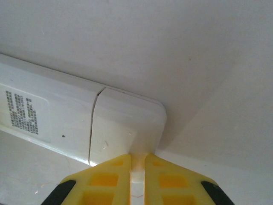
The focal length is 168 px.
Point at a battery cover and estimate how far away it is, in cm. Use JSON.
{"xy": [123, 124], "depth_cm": 8.3}
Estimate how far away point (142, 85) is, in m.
0.088
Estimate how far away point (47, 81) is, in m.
0.090
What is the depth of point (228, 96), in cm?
7.7
